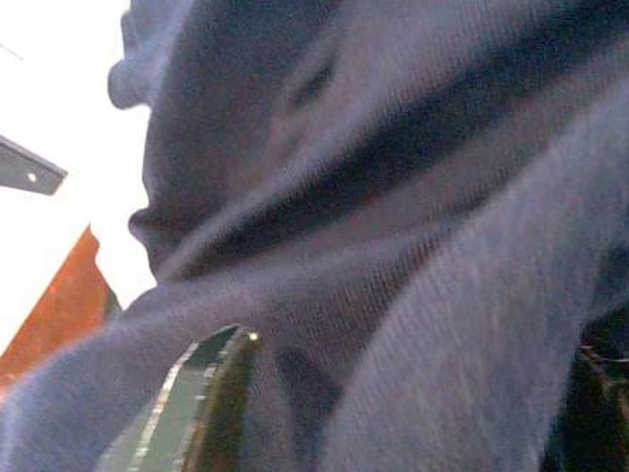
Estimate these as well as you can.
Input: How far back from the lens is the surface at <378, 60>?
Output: approximately 10.8 cm
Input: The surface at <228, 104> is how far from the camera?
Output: approximately 14.5 cm
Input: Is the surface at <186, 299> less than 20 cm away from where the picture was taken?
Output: yes
